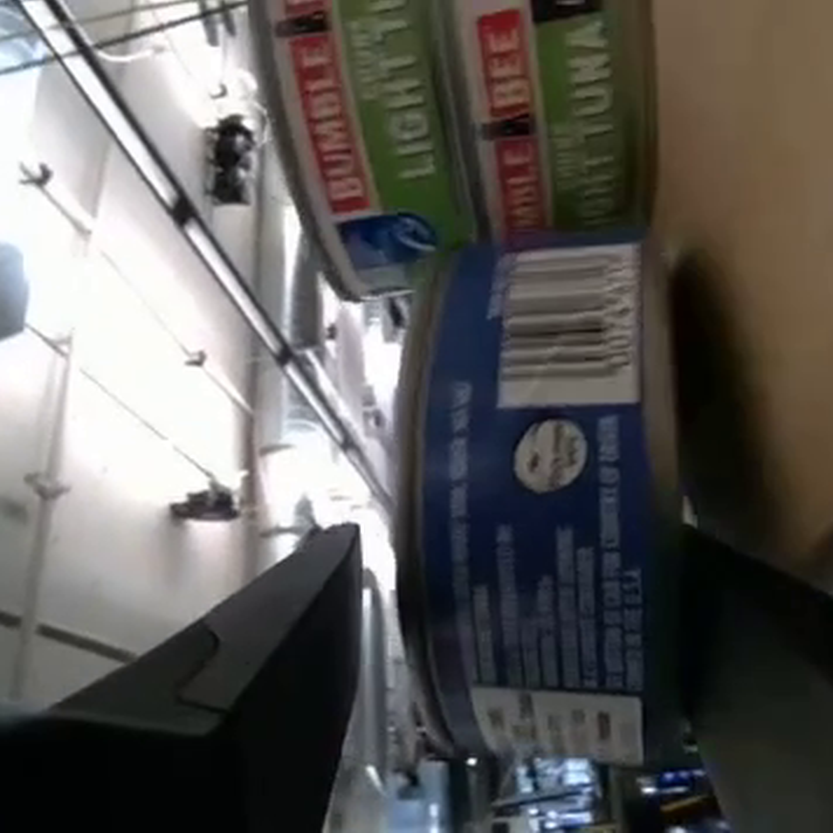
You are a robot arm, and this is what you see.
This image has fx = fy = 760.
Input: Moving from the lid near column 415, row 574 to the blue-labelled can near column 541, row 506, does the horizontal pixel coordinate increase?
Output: Yes
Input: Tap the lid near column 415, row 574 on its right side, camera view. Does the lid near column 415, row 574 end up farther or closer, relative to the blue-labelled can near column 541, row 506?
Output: Farther
